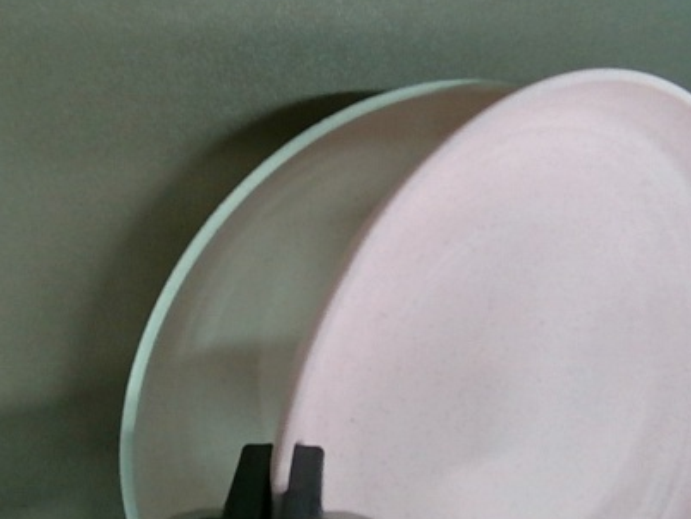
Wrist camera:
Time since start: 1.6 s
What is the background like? A plain grey-green surface.
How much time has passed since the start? 1.6 s
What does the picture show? A pale pink plate overlaps a pale greenish plate against a plain grey-green surface, with dark gripper fingers at the bottom edge.
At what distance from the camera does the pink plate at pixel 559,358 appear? 19.6 centimeters.
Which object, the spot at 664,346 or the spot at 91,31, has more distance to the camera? The spot at 664,346 is the farther one.
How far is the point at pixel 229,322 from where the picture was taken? I'd estimate 19.1 centimeters.
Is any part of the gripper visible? Yes, its dark fingertips.
